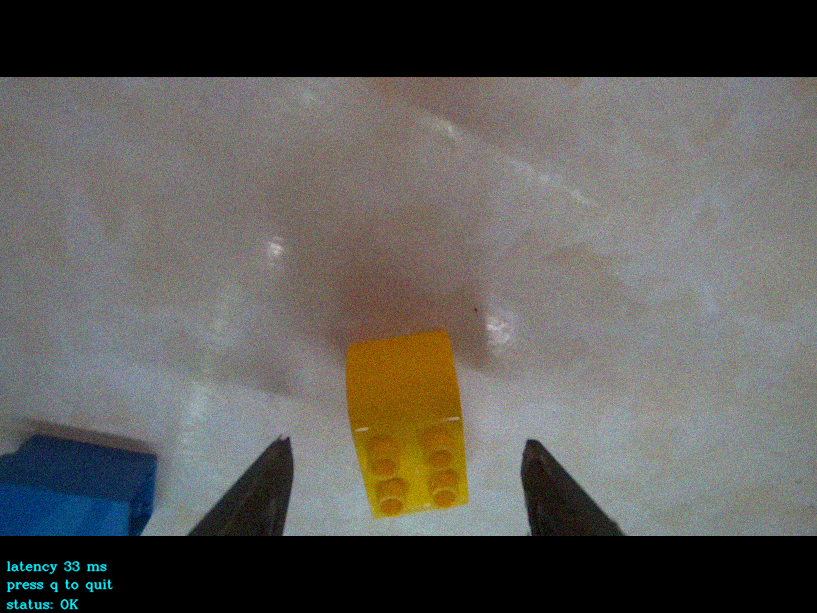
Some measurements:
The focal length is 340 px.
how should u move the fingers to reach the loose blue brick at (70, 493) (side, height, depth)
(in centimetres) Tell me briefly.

Move 10.2 cm to the left, 1.8 cm down and 0.2 cm forward.

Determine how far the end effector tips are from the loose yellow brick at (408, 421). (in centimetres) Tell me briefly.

0.9 cm away.

